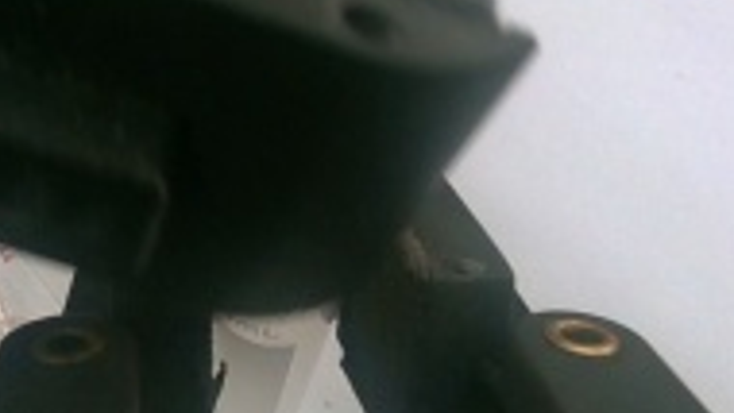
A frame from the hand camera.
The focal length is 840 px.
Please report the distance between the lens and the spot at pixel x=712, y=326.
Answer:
29.7 cm
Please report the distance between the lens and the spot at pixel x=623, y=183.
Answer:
33.1 cm
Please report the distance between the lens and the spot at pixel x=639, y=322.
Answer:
29.3 cm
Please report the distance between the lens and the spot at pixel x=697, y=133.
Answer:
35.4 cm
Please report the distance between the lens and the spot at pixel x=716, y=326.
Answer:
29.7 cm
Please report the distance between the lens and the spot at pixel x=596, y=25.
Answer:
38.8 cm
